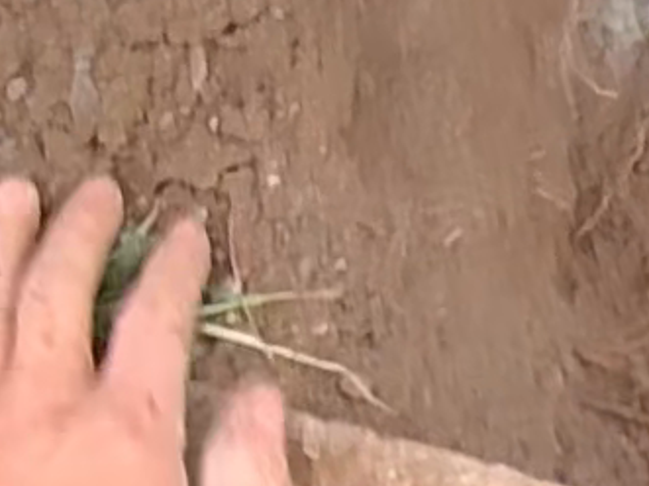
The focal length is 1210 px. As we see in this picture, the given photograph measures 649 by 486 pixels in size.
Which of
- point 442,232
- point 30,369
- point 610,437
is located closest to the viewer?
point 30,369

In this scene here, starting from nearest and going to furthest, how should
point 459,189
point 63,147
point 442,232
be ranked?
point 63,147 < point 442,232 < point 459,189

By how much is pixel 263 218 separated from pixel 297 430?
7.5 centimetres

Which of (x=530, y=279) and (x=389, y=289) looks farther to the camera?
(x=530, y=279)

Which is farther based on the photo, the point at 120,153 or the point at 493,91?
the point at 493,91

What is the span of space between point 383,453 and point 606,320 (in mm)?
264

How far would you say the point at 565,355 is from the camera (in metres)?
0.542

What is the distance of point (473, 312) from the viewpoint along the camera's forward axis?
49.1 cm

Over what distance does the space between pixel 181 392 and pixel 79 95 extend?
4.51 inches

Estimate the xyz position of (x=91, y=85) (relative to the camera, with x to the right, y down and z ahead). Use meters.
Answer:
(-0.078, -0.052, 0.399)

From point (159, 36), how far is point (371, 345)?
0.129m

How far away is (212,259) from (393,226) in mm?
69

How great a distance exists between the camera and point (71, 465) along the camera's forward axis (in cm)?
30.9

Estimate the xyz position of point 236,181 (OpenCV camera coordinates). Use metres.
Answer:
(-0.029, -0.020, 0.392)

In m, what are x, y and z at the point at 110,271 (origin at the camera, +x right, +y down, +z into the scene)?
(-0.067, 0.009, 0.381)

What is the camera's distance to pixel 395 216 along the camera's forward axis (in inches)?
16.58

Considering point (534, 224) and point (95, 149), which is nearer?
point (95, 149)

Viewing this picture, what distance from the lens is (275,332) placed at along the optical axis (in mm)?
387

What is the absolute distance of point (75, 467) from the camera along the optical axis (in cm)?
30.9

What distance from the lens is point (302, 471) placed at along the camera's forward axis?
0.345 m

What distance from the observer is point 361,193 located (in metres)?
0.413

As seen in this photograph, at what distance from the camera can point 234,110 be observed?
0.398 metres

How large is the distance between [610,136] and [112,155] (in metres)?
0.332
